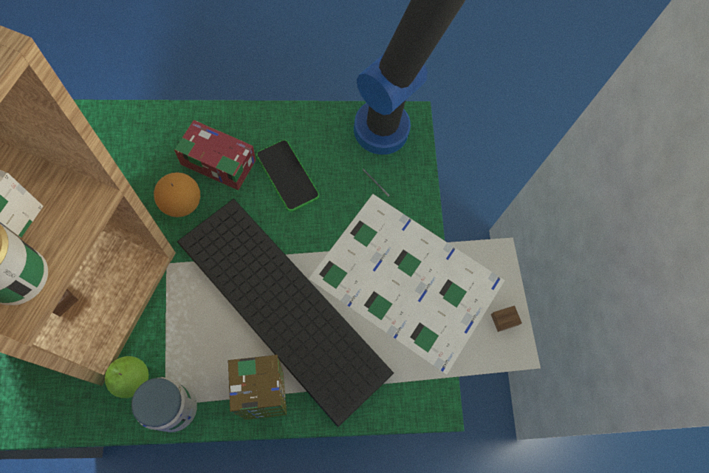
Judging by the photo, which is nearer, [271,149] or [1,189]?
[1,189]

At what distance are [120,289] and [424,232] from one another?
556 mm

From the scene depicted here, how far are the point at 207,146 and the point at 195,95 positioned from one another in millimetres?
1106

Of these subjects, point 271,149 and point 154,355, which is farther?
point 271,149

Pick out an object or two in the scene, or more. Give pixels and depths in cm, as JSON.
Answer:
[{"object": "block", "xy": [506, 318], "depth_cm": 102.9}, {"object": "jar", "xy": [164, 405], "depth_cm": 83.6}]

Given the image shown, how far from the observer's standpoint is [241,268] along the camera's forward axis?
3.376ft

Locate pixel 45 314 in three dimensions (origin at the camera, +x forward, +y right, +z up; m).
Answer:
(0.706, -0.378, -0.095)

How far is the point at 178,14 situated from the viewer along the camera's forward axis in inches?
86.30

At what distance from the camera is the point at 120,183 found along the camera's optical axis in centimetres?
75.9

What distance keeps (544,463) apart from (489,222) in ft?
2.539

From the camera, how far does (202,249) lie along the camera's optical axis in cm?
103.7

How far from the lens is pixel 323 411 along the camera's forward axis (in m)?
0.965

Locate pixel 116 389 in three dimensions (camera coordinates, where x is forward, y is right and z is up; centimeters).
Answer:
(90.8, -37.4, -24.0)

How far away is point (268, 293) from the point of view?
101.6 centimetres

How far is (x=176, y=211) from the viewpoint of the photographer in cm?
102.5

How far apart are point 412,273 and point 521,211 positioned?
2.378ft

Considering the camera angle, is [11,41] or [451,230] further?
[451,230]

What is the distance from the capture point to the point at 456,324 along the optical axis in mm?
1038
